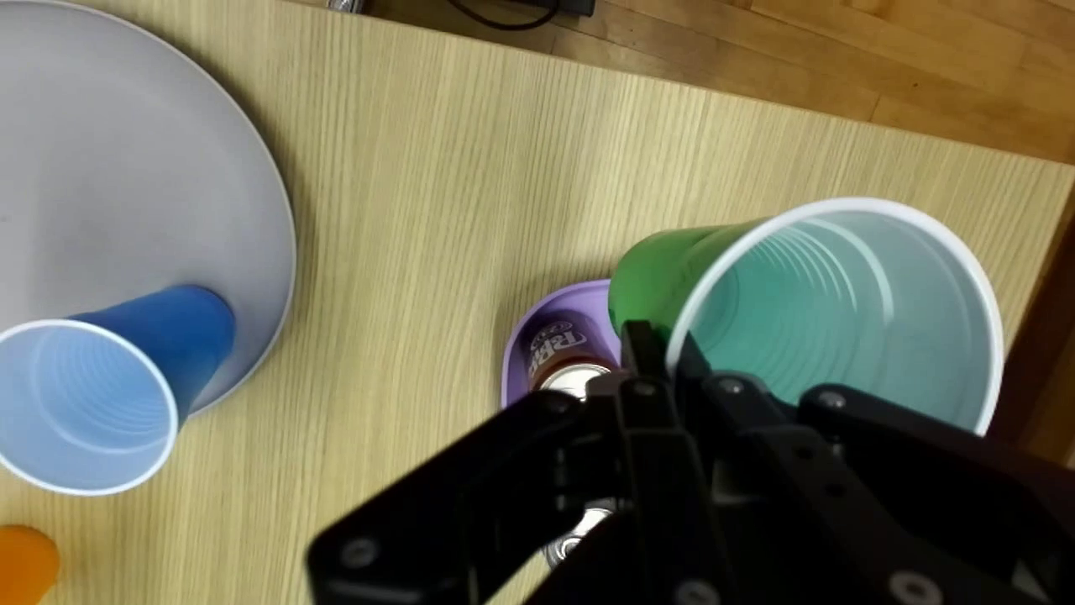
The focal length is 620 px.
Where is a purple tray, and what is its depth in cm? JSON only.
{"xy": [584, 297], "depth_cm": 42.8}
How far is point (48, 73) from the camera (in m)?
0.363
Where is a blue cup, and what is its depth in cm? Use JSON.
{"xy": [106, 370], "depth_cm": 35.8}
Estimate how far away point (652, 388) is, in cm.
12.8
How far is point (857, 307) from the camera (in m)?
0.195
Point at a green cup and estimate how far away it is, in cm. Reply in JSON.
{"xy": [834, 292], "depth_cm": 20.5}
